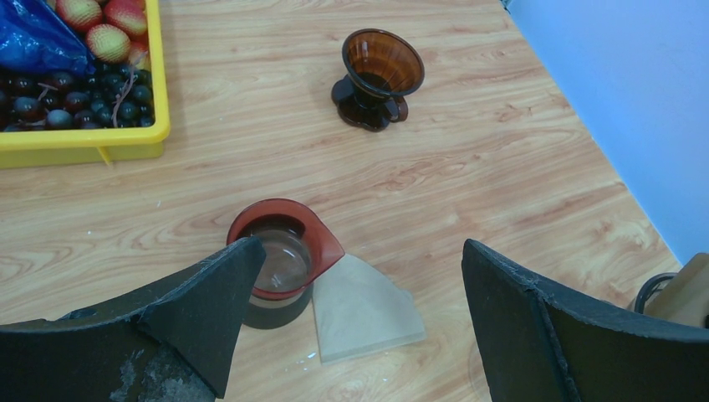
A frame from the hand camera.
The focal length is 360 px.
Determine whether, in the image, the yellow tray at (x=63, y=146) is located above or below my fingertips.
above
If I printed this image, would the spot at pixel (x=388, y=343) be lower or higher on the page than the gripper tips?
lower
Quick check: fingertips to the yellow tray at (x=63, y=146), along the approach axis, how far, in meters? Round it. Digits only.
0.16
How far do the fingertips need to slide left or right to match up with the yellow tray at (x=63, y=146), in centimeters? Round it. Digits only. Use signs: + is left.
26
